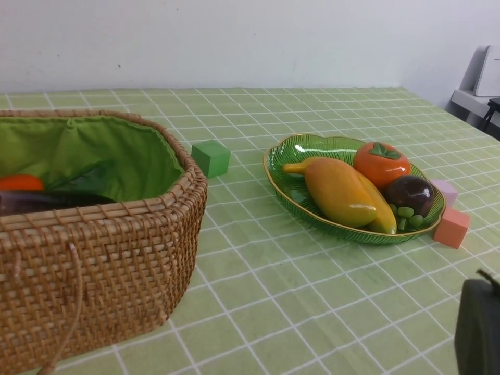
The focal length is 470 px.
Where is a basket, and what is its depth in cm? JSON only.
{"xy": [87, 260], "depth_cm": 30.6}
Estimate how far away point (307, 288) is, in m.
0.474
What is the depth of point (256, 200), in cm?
57.5
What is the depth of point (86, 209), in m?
0.303
